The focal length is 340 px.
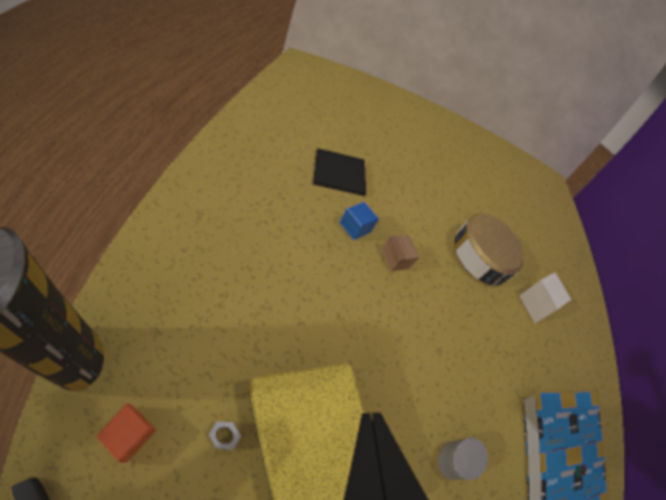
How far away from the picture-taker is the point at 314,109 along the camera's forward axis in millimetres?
454

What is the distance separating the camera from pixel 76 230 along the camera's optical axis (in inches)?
37.28

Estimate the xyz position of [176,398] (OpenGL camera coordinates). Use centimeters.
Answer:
(-11.4, -10.5, -20.8)

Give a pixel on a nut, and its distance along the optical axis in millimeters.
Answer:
[221, 426], 198 millimeters

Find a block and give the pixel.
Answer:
[126,434]

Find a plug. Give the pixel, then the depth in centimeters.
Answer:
[47, 499], 12.5 centimeters

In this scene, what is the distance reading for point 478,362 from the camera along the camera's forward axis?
0.967ft

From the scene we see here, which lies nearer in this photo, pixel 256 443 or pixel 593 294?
pixel 256 443

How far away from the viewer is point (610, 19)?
1.125ft

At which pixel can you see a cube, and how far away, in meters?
[359, 221], 0.318 meters

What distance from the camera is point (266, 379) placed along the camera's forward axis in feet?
0.67

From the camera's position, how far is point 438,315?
31.3 centimetres

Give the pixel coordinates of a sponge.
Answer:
(306, 443)

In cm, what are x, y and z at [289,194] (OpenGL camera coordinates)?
(-4.5, 5.8, -34.7)

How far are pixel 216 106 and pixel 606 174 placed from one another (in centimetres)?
161.4

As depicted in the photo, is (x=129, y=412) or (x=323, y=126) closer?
(x=129, y=412)

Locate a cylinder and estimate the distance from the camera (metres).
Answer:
(463,458), 0.213 metres

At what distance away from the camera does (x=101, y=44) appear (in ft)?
5.45

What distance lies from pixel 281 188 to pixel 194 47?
7.062ft

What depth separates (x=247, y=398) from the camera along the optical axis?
0.22 meters

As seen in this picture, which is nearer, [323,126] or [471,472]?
[471,472]

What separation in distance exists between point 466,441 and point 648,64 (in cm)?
71.8

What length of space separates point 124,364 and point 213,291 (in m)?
0.09
